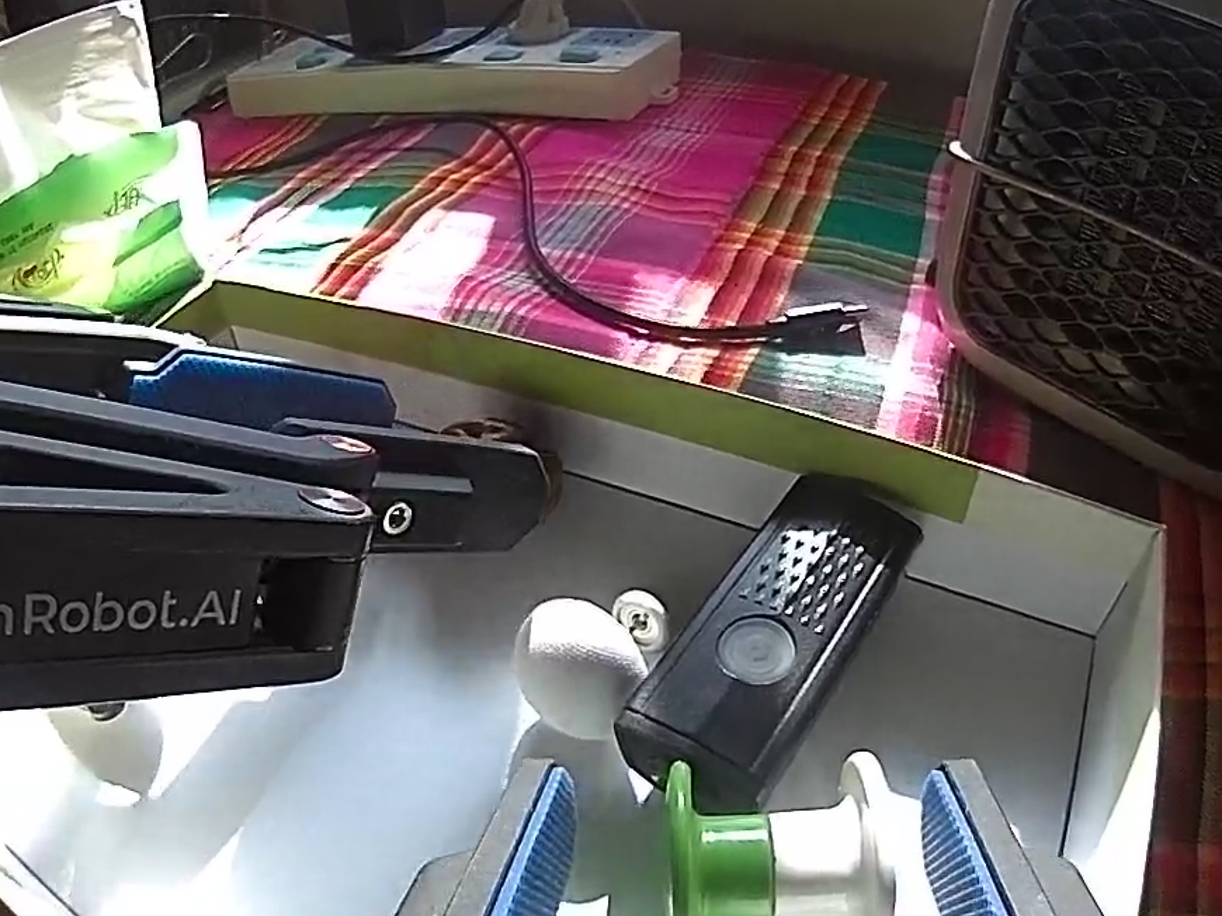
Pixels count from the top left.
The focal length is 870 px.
Now determine: the black remote at pixel <764, 651> or the spool at pixel <742, 873>, which is farther from the camera?
Answer: the black remote
Depth of the small heater at pixel <1203, 156> from the viewer? Roughly is fine.
Answer: 6in
